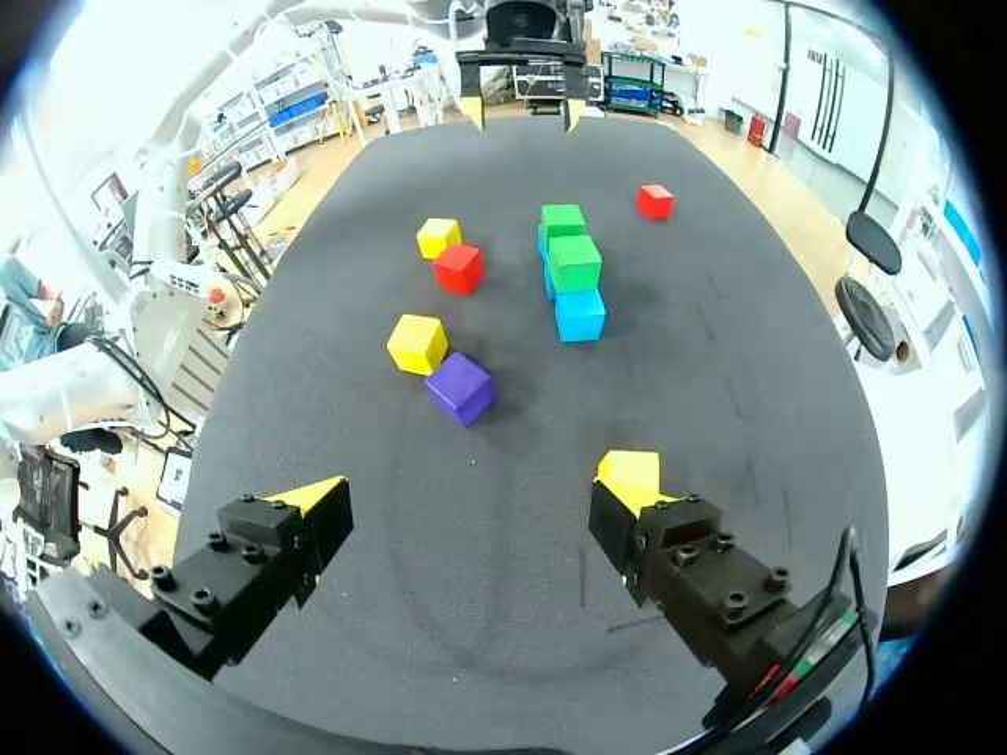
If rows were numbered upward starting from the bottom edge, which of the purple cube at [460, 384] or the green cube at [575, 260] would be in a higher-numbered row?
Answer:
the green cube
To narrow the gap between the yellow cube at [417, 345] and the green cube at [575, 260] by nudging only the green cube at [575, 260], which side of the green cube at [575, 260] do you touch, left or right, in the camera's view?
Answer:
right
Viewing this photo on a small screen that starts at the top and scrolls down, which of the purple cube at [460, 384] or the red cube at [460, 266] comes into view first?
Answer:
the red cube
